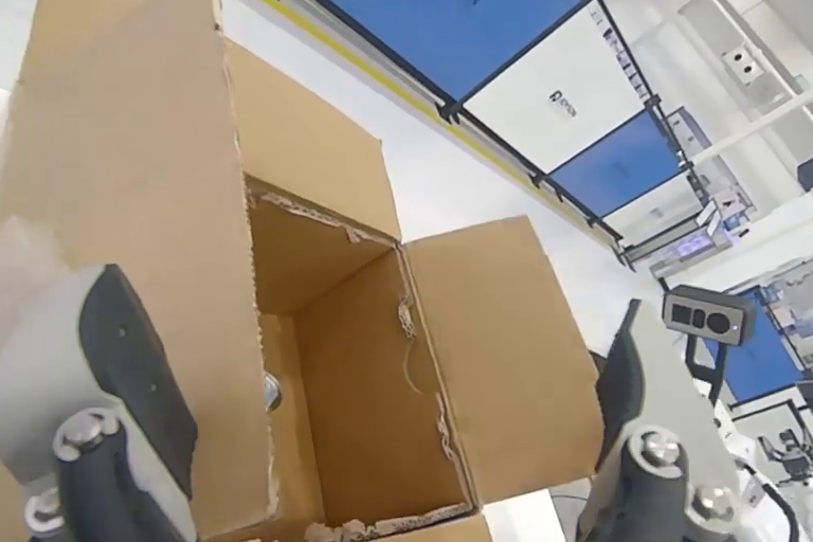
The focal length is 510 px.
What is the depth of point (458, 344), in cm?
39.7
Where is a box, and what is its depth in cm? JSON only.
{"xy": [435, 367], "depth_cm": 39.4}
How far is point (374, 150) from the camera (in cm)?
49.4
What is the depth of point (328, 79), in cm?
237.5
